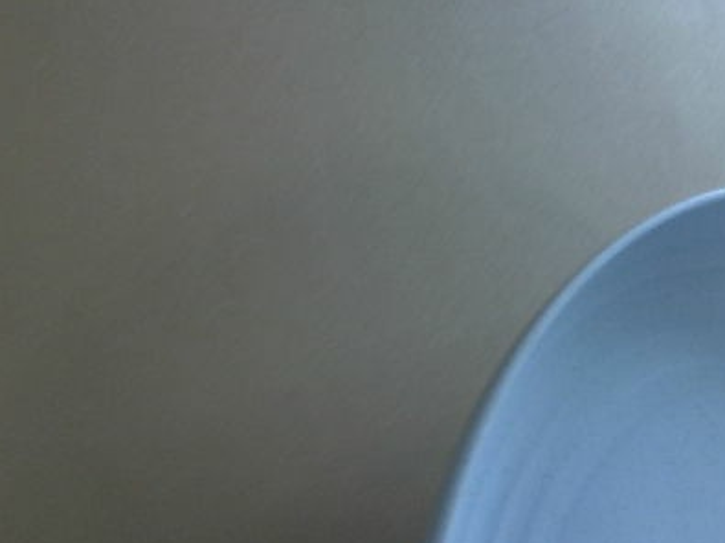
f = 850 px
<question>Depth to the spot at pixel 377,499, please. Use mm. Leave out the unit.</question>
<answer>222</answer>
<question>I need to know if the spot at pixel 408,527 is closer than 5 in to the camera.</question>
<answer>no</answer>
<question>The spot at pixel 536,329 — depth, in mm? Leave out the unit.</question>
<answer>174</answer>
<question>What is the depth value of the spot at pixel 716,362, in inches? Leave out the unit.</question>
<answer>8</answer>
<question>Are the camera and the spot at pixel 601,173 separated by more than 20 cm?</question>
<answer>yes</answer>
